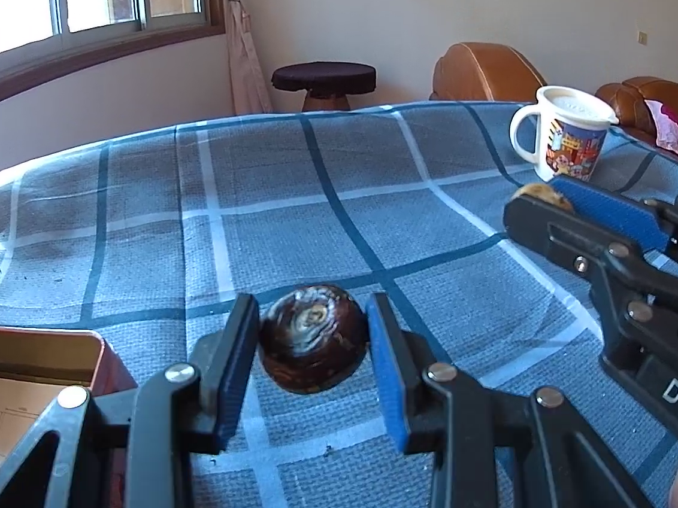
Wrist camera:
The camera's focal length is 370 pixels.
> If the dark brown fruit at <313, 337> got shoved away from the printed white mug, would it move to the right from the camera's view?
no
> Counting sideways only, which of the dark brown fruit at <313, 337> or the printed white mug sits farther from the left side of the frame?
the printed white mug
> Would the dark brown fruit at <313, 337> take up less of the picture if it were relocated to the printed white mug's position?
yes
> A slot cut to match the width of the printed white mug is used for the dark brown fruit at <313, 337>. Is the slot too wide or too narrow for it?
too wide
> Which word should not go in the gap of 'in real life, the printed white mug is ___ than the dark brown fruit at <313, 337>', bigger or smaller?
smaller
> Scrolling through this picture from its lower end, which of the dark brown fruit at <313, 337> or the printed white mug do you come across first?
the dark brown fruit
